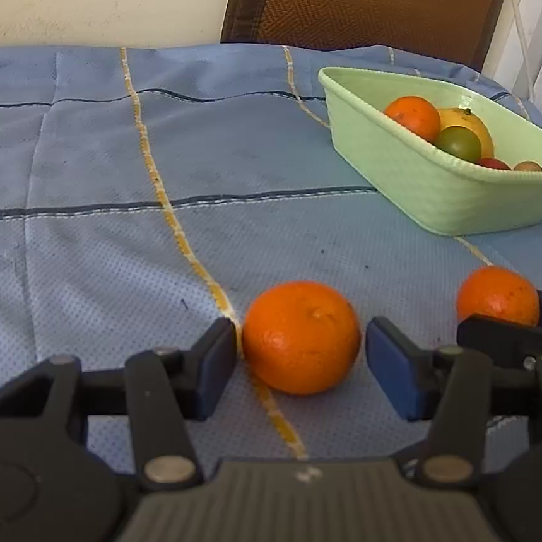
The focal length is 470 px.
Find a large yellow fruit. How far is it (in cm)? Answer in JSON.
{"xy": [452, 117], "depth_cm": 28.3}
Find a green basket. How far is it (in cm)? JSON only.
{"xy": [452, 197], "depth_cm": 24.5}
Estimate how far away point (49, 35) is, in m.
0.37
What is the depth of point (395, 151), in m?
0.26
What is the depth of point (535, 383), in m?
0.09
